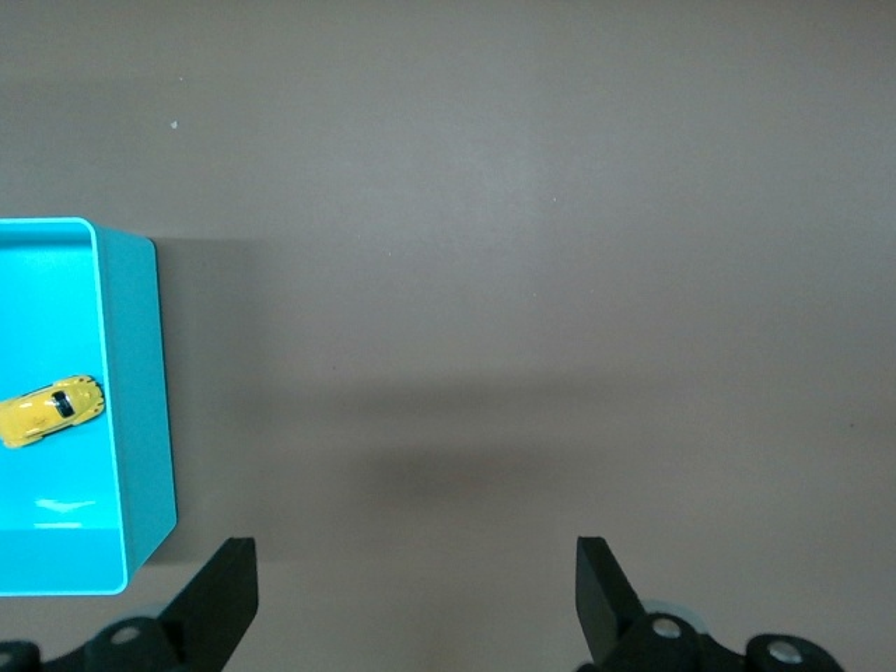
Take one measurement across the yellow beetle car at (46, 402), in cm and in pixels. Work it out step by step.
Actual span ≈ 4.3 cm
Opposite edges: (41, 388), (57, 430)
Span in pixels = √((57 - 41)² + (430 - 388)²) = 45 px
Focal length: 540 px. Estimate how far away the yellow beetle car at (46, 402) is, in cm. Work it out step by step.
Depth = focal length × actual span / span in pixels = 540 × 4.3 / 45 = 51.6 cm
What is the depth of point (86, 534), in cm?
56.5
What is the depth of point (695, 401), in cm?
54.2
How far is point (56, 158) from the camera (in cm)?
51.7
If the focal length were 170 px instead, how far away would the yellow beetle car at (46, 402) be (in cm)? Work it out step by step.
Depth = focal length × actual span / span in pixels = 170 × 4.3 / 45 = 16.2 cm
